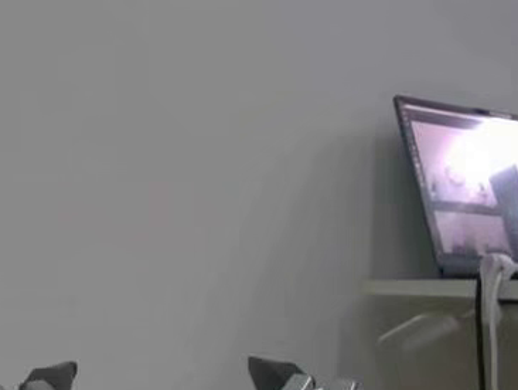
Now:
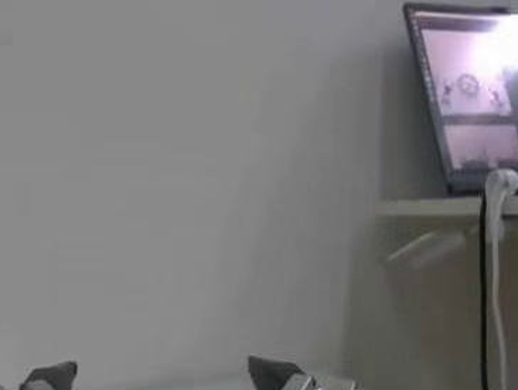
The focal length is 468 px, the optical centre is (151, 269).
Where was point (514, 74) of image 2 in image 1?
[498, 170]
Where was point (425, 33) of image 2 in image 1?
[414, 124]
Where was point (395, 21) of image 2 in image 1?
[385, 111]
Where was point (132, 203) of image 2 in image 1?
[121, 261]
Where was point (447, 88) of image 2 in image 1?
[436, 177]
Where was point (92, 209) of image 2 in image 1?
[80, 263]
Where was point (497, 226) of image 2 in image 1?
[493, 309]
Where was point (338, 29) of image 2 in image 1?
[333, 114]
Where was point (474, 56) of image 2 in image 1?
[460, 149]
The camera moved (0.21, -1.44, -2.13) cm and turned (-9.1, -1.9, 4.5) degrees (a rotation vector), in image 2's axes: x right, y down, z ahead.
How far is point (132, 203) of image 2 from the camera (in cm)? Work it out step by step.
In image 1: (121, 261)
Lens distortion: small
Without the rotation = (121, 261) rotated by (9.1, 1.9, -4.5) degrees = (133, 188)
Shift in y = 188 - 203 = -15 px
Pixels from centre = 188 - 269 = -81 px
Depth = (focal length · move down - pixels from centre · move ahead) / shift = (468 · (-1.44) - (-81) · (-2.13)) / (-15) = (-673.92 - 172.53) / (-15) = -846.45 / (-15) = 56.4 cm
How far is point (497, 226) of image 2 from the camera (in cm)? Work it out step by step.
In image 1: (493, 309)
Lens distortion: small
Without the rotation = (493, 309) rotated by (9.1, 1.9, -4.5) degrees = (518, 206)
Shift in x = 518 - 497 = 21 px
Pixels from centre = 518 - 151 = 367 px
Depth = (focal length · move right - pixels from centre · move ahead) / shift = (468 · 0.21 - 367 · (-2.13)) / 21 = (98.28 - (-781.71)) / 21 = 879.99 / 21 = 41.9 cm
